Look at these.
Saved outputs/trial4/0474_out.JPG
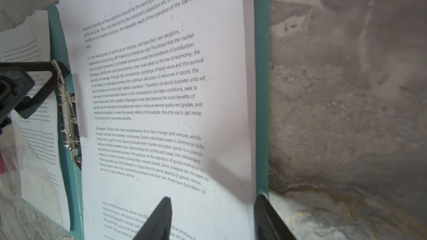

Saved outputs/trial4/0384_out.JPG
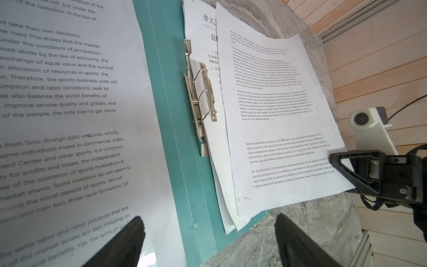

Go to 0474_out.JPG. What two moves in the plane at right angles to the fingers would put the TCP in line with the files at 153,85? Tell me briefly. 45 mm left and 48 mm up.
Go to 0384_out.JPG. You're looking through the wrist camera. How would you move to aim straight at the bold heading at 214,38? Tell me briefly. 11 mm right and 111 mm up in the gripper frame.
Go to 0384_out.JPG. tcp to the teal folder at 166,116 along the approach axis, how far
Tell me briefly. 98 mm forward.
